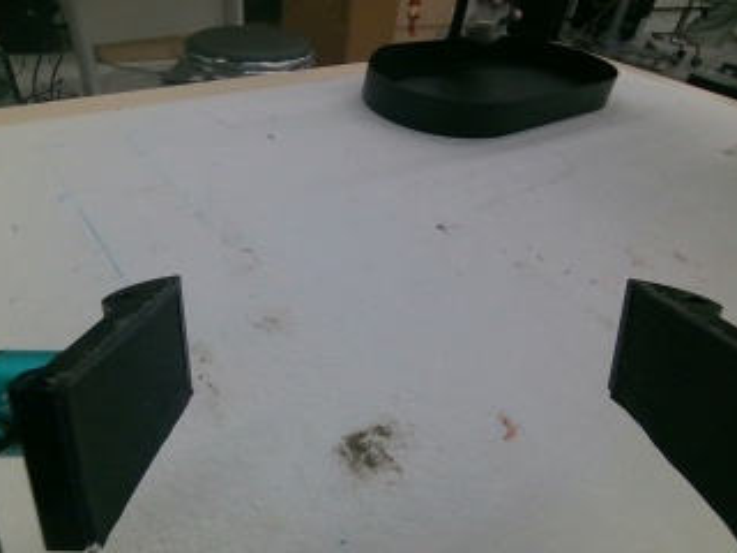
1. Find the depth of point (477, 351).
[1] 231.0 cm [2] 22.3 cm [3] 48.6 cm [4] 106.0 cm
2
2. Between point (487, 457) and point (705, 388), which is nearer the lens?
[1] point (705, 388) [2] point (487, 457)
1
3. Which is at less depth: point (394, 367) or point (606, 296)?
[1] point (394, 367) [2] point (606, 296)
1
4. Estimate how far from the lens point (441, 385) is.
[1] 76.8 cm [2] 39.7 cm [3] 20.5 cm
3
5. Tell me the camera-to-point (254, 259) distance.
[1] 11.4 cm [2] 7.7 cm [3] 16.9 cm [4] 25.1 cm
4
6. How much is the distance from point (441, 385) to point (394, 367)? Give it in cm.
2.0 cm.
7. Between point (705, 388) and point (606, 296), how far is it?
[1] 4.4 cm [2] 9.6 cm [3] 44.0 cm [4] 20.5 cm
4
